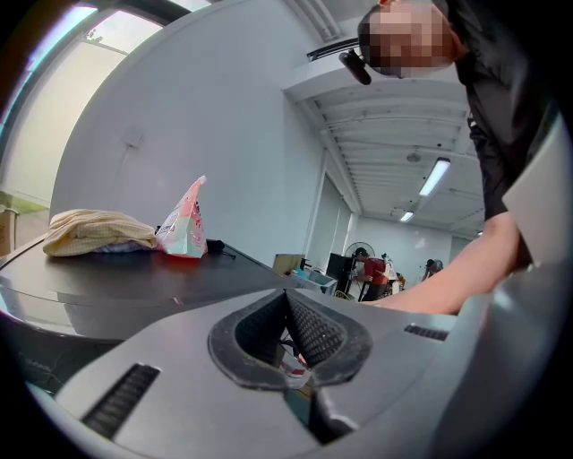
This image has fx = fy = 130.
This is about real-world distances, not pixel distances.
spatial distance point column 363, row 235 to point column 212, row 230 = 16 feet
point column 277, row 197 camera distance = 4 feet
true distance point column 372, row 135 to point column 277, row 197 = 6 feet
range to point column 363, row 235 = 14 feet
